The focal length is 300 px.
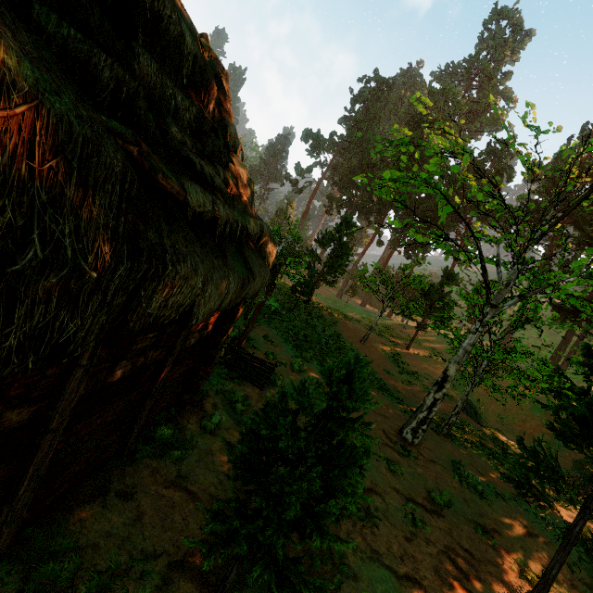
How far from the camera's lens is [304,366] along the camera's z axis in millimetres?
12602

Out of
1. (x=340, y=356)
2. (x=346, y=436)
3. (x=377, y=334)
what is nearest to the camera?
(x=346, y=436)

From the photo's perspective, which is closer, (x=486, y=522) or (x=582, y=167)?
(x=486, y=522)

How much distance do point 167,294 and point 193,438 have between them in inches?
203

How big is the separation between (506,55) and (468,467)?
71011mm

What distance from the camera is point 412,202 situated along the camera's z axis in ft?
138

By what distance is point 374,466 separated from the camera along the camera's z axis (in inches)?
357

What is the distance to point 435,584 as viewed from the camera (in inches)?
240

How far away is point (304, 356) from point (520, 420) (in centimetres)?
1930

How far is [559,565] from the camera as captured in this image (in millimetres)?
6543

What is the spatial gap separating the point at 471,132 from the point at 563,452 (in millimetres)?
59741

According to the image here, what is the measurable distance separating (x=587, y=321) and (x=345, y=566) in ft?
117

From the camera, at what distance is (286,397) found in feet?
12.9

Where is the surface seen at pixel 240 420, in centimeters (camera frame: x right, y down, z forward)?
(-152, 336, 805)

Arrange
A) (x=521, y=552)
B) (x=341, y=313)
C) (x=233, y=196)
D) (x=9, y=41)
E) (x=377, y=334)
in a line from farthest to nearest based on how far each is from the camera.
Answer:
(x=341, y=313), (x=377, y=334), (x=521, y=552), (x=233, y=196), (x=9, y=41)

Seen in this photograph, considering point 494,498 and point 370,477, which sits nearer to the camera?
point 370,477

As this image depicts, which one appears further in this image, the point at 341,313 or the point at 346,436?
the point at 341,313

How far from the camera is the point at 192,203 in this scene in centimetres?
274

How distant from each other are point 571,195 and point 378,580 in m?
46.8

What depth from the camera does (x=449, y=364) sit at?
1120cm

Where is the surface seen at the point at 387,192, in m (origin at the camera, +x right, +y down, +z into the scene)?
(3.37, -3.85, 10.96)

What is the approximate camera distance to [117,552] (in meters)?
3.76

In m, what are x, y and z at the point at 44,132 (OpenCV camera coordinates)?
(-1.06, -0.69, 1.25)
